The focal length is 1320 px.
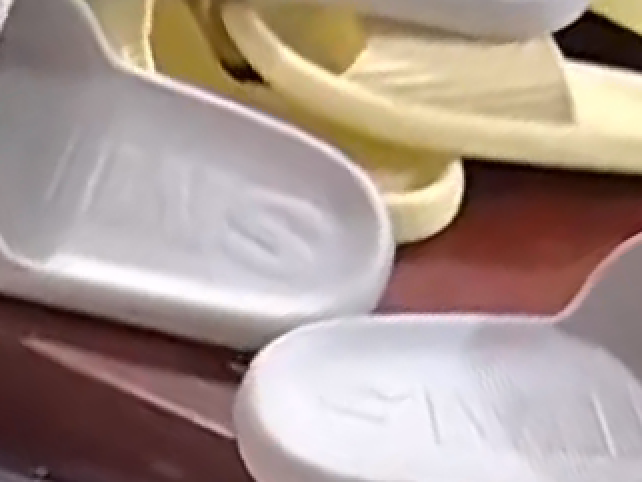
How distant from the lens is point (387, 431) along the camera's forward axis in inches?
18.25

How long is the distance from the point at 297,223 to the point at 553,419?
0.123m

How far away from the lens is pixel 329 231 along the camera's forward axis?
1.694 ft

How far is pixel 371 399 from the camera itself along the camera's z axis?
1.546 feet

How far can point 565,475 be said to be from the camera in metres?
0.457

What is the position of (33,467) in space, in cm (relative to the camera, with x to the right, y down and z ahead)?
(-11.3, 8.9, 51.5)

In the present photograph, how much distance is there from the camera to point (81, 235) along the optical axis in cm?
51.2

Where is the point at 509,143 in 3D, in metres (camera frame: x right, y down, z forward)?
(0.082, -0.043, 0.584)

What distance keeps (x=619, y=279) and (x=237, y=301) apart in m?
0.145

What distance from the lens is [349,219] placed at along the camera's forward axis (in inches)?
20.33

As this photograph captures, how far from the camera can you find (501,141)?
1.914 ft

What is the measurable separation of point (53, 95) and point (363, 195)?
132 mm

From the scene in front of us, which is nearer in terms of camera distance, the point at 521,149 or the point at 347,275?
the point at 347,275

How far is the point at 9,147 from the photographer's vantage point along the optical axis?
519 mm

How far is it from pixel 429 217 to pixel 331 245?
0.087 m

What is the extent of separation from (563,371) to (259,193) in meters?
0.135

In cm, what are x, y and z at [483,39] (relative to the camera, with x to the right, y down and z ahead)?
(7.1, -8.9, 58.5)

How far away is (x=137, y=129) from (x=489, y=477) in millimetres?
198

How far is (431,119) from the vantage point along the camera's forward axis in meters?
0.577
